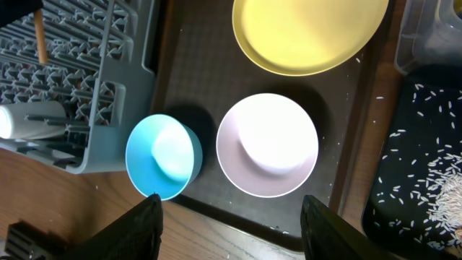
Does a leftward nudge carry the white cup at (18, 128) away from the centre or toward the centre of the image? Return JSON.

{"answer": "away from the centre"}

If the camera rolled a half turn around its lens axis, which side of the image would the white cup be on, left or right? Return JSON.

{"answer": "right"}

